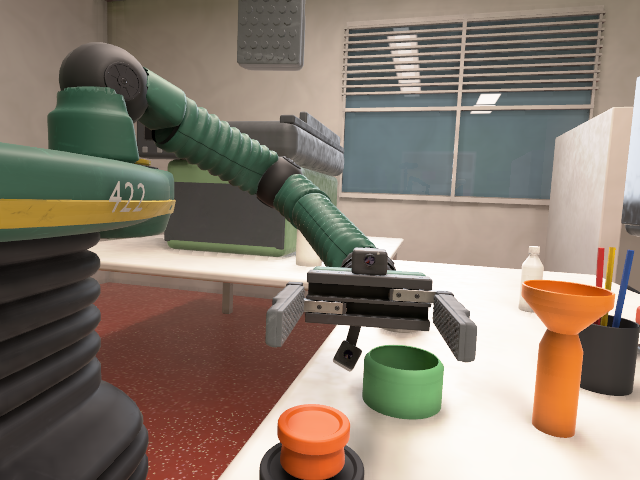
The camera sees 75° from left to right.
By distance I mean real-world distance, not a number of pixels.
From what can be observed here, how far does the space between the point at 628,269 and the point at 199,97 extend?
4284mm

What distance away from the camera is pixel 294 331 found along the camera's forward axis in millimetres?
3222

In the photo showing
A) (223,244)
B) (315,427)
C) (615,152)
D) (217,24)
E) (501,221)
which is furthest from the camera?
(217,24)

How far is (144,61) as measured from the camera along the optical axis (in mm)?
4366

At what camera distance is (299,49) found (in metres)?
0.15

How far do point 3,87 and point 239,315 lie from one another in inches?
105.66

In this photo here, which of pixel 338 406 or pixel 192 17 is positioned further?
pixel 192 17

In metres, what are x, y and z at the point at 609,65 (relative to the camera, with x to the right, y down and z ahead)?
(2.298, -1.385, 3.327)

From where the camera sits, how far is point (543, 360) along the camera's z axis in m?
0.47

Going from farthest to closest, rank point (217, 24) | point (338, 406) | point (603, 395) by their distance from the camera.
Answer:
point (217, 24)
point (603, 395)
point (338, 406)

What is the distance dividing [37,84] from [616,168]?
4.43 meters

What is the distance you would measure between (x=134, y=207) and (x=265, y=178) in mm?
357

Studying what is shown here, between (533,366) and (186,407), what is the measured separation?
175.7 centimetres

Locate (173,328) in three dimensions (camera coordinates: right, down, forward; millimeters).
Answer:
(-1109, 670, 3172)

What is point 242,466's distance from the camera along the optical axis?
0.39m

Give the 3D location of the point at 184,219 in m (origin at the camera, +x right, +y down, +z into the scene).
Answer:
(-0.649, -0.098, 2.006)

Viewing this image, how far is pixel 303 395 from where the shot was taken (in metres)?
0.54

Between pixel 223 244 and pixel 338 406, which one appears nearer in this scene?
pixel 338 406

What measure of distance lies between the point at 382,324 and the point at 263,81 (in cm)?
406.8

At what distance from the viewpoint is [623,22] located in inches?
129.13

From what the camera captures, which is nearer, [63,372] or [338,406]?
[63,372]

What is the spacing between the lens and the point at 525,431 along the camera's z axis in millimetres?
474

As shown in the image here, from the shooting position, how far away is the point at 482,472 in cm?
39.7
